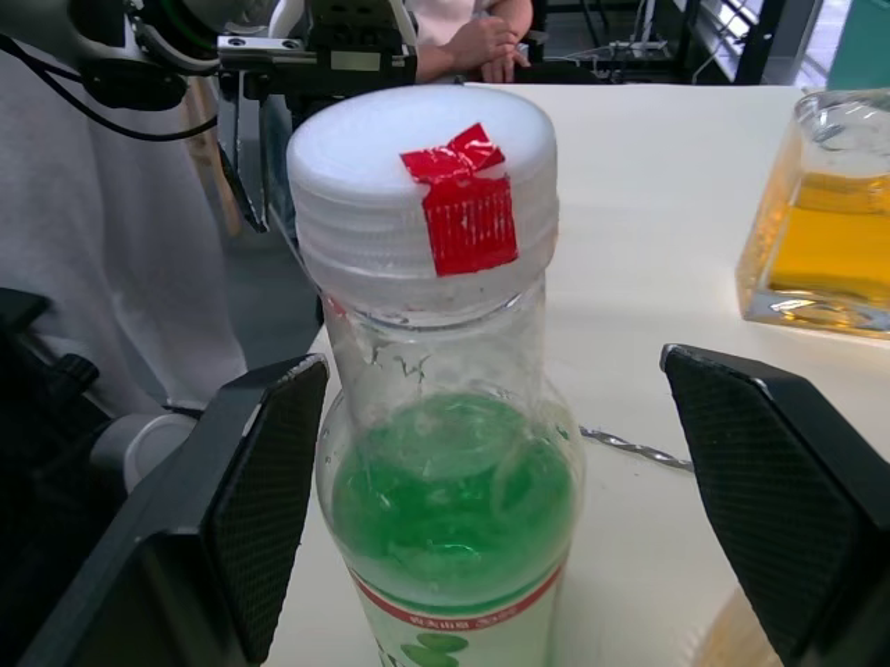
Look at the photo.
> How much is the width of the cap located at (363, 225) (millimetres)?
Around 34 millimetres across.
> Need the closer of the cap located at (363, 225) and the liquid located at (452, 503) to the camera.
Looks like the cap.
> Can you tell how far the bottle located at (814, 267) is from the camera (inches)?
Roughly 11.4 inches from the viewpoint.
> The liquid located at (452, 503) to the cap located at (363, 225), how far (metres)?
Somewhere around 0.063 metres.
